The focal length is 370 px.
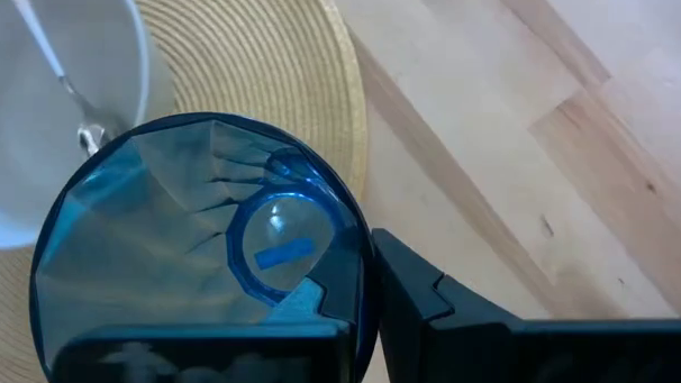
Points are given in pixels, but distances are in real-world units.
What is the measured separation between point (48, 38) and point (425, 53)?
22.9cm

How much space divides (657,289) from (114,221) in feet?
0.89

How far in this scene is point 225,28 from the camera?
24.1 centimetres

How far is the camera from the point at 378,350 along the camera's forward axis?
0.23 meters

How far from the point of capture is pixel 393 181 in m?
0.23

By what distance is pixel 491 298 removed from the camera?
0.22 meters

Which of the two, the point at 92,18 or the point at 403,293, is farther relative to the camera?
the point at 92,18

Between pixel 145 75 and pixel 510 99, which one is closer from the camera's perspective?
pixel 145 75

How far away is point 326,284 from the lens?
71 millimetres

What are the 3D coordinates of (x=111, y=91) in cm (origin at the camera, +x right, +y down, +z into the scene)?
(-15.5, -6.8, 24.4)

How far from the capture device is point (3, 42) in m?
0.23

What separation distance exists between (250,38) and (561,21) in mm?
192

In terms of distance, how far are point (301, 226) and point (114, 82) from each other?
0.679 ft

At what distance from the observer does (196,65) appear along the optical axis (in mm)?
243

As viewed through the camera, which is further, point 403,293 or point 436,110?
point 436,110

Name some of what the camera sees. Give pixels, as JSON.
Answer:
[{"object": "blue see-through cup", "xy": [193, 245]}]

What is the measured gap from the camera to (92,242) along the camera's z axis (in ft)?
0.36

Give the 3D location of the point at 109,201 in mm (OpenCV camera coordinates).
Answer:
(-71, 3, 110)
